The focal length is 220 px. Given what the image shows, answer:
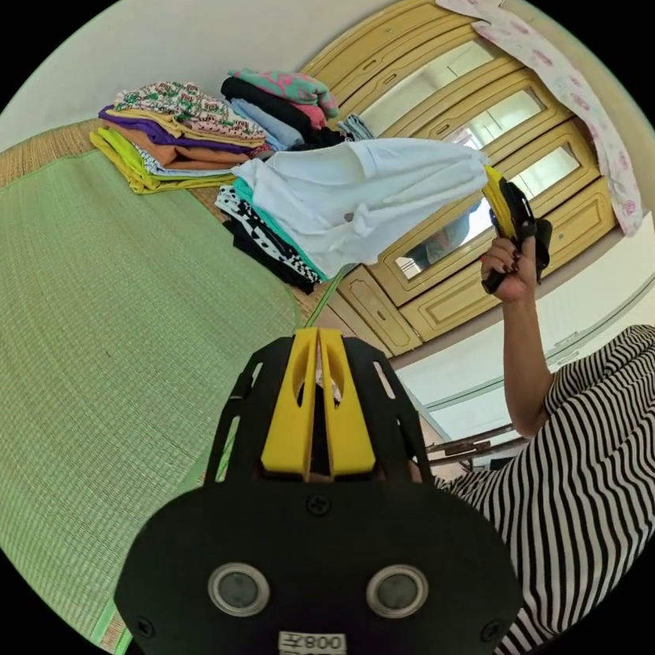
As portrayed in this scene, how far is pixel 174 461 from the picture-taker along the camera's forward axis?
0.654ft

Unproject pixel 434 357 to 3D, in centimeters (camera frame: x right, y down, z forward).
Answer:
(76.6, 20.8, 146.1)

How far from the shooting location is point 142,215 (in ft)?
1.015

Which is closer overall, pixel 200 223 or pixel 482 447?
pixel 200 223

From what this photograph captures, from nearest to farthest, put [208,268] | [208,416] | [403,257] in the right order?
[208,416], [208,268], [403,257]

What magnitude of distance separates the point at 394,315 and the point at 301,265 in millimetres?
1112

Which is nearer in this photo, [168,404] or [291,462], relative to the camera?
[291,462]

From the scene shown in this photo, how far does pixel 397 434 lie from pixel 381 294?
1415 millimetres

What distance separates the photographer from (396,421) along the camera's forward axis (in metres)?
0.072

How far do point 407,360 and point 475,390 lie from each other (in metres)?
0.638

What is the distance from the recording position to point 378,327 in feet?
5.205

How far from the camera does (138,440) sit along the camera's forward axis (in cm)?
18.0

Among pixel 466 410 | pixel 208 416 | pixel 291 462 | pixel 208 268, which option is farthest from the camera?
pixel 466 410

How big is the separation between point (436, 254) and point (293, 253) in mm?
1043

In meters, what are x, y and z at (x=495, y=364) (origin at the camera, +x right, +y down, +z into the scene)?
(1.212, 0.251, 1.305)

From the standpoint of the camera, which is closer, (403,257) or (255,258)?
(255,258)

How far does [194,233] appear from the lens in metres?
0.388

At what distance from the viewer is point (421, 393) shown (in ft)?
5.732

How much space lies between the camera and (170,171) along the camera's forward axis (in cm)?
34.8

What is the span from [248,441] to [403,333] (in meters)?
1.595

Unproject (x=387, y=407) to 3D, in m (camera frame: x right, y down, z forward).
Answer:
(0.023, 0.029, 0.077)

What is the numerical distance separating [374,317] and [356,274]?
13.49 inches

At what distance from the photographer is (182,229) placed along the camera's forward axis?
0.369 metres
